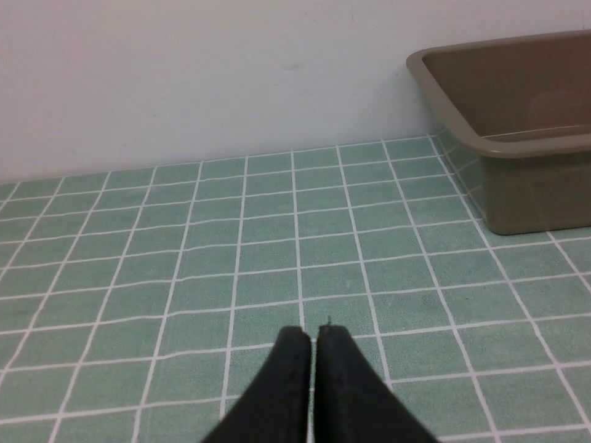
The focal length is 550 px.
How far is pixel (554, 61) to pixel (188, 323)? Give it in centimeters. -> I get 42.6 cm.
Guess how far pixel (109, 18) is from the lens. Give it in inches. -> I'd estimate 20.5 in.
